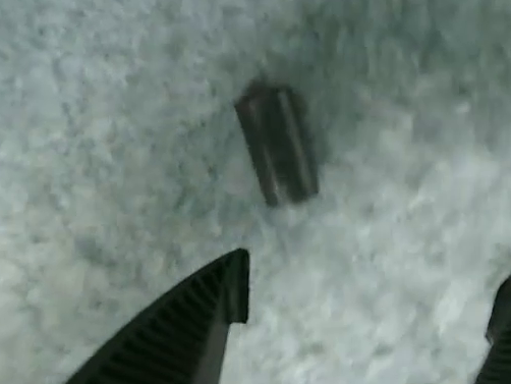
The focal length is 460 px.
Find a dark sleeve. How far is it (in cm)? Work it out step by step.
Position in the image: (278, 144)
Edges: (260, 80), (298, 202)
Size in the image = √((298 - 260)² + (202 - 80)²) = 128 px
Physical size ≈ 4.1 cm
Distance = focal length · physical size / size in the image = 460 · 4.1 / 128 = 14.7 cm
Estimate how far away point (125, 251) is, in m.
0.157
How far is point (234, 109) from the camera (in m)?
0.150
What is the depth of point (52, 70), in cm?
14.0
